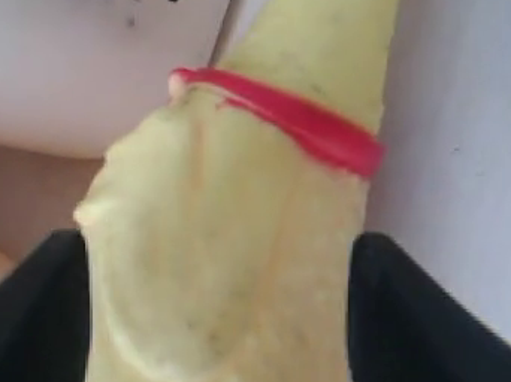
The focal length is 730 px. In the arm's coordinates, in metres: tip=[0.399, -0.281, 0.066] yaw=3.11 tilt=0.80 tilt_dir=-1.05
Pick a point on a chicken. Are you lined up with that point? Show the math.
Chicken: at (220, 229)
Where the gripper would land if it went straight down: (292, 288)
Gap right in the picture ≈ -0.011 m
Gap up in the picture ≈ 0.011 m
Picture right, in the arm's axes = (cos(yaw), sin(yaw)) = (cos(3.11), sin(3.11)) = (-1.000, 0.032)
Picture up, in the arm's axes = (-sin(yaw), cos(yaw)) = (-0.032, -1.000)
Move = gap right * picture right + gap up * picture up = -0.011 * (-1.000, 0.032) + 0.011 * (-0.032, -1.000) = (0.011, -0.011) m
Target = tip + move = (0.399, -0.281) + (0.011, -0.011) = (0.410, -0.292) m
Length of the move = sqrt(0.011^2 + (-0.011)^2) = 0.016 m
Lined up (within 0.02 m)? 0.016 < 0.02, so yes
